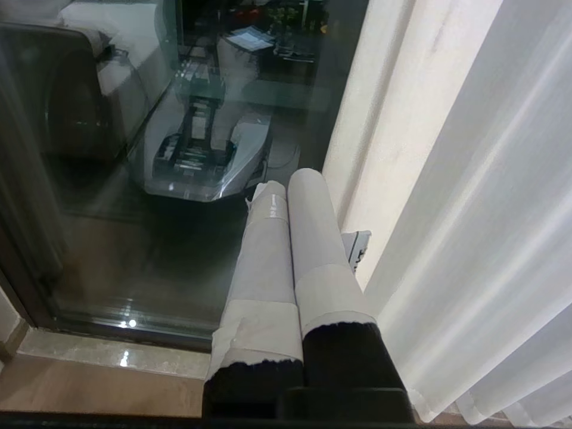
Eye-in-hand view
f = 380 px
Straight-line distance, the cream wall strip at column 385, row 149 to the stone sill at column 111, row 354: 1.132 m.
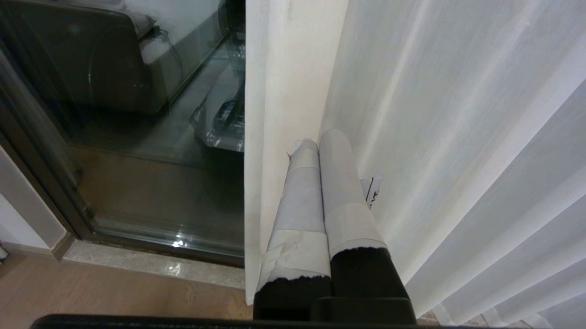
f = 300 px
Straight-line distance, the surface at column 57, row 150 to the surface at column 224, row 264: 0.721 m.
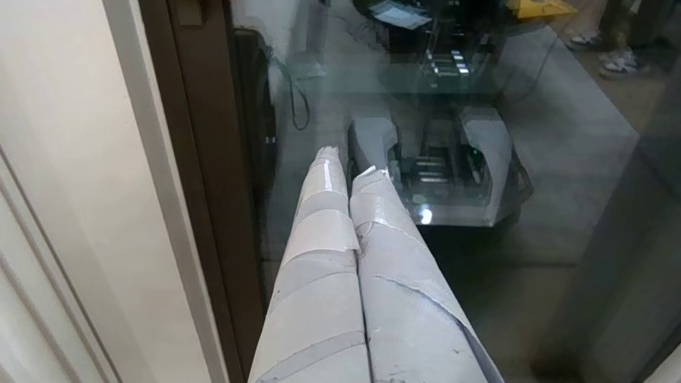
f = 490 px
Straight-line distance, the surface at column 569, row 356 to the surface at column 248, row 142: 0.907 m.
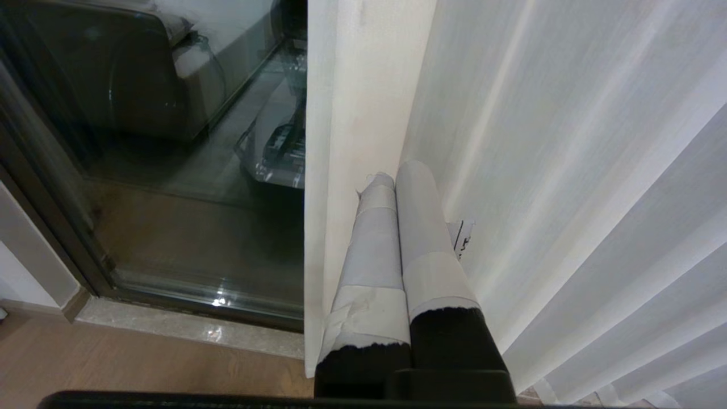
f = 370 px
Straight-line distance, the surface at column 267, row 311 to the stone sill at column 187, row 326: 0.271 m.
